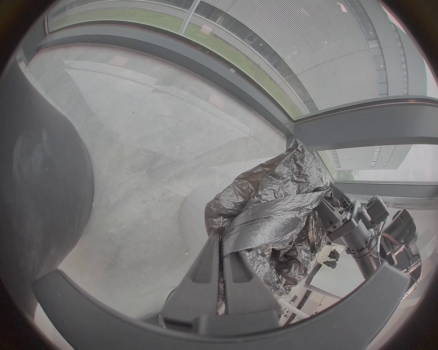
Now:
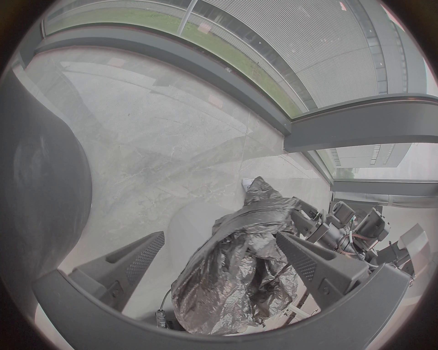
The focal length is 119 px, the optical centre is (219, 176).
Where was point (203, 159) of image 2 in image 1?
[207, 159]
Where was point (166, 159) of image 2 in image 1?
[170, 158]
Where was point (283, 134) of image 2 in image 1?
[286, 135]
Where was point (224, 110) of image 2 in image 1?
[228, 110]
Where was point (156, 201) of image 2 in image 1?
[160, 200]
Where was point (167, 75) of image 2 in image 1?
[172, 74]
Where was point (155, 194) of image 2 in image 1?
[158, 194]
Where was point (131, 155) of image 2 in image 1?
[135, 153]
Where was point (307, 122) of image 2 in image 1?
[309, 123]
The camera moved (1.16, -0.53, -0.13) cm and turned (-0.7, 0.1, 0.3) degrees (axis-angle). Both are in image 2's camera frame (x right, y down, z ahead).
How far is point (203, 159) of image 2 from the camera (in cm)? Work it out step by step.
In image 1: (207, 159)
Lens distortion: small
Corrected for the turn = (207, 159) rotated by (0.7, -0.1, -0.3) degrees = (207, 158)
Parallax in x = 207 − 203 = 4 px, too small to triangulate
Depth ≈ 34.4 cm
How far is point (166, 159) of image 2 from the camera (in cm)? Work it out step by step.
In image 1: (170, 158)
Lens distortion: small
Corrected for the turn = (170, 158) rotated by (0.7, -0.1, -0.3) degrees = (170, 157)
Parallax in x = 170 − 166 = 4 px, too small to triangulate
Depth ≈ 28.9 cm
